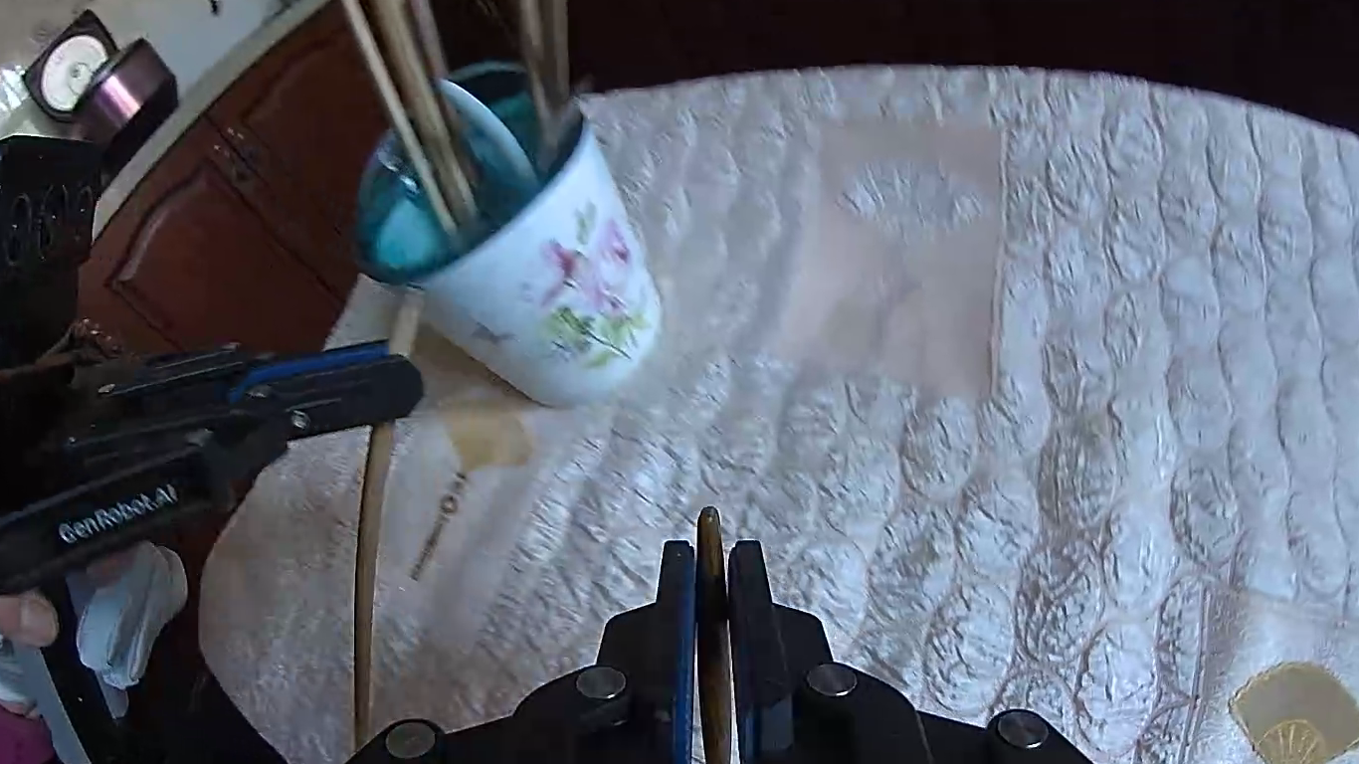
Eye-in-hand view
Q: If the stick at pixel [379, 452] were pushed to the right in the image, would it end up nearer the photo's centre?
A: Yes.
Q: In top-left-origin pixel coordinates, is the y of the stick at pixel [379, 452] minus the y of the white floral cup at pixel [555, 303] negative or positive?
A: Positive.
